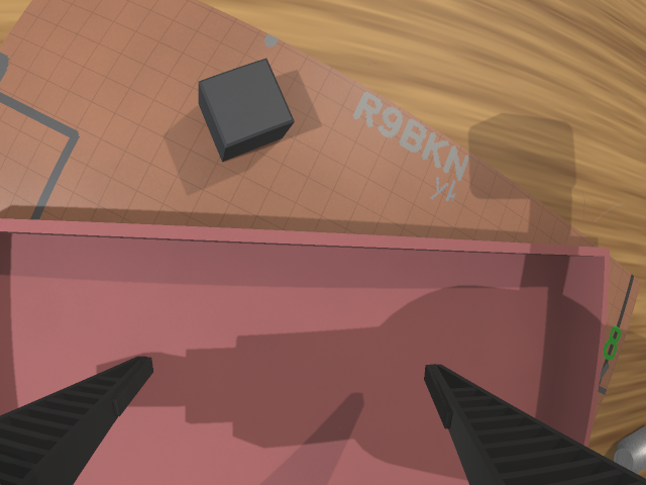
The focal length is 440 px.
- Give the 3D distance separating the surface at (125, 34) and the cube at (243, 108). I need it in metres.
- Approximately 0.060 metres.
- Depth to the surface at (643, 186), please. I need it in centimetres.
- Approximately 20.5 centimetres.
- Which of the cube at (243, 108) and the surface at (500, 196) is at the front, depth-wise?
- The cube at (243, 108).
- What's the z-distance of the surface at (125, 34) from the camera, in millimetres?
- Approximately 134 millimetres.
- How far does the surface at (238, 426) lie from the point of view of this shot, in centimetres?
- Approximately 14.0 centimetres.
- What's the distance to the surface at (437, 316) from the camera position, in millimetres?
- Approximately 161 millimetres.
